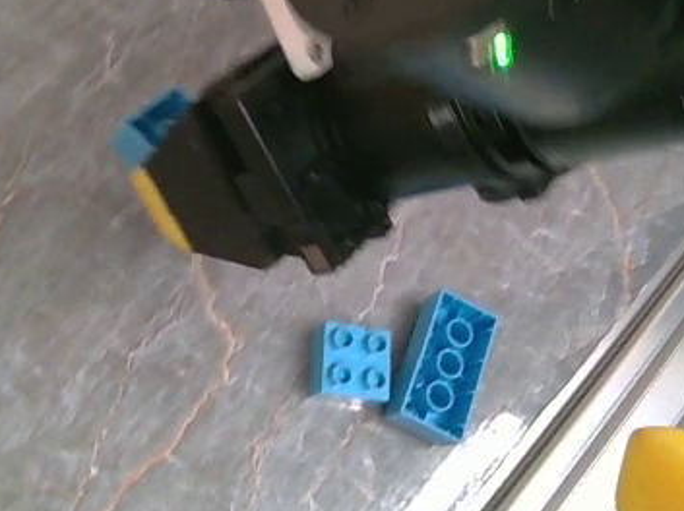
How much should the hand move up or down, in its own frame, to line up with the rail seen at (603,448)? Down 21.1 centimeters.
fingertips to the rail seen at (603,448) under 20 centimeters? No.
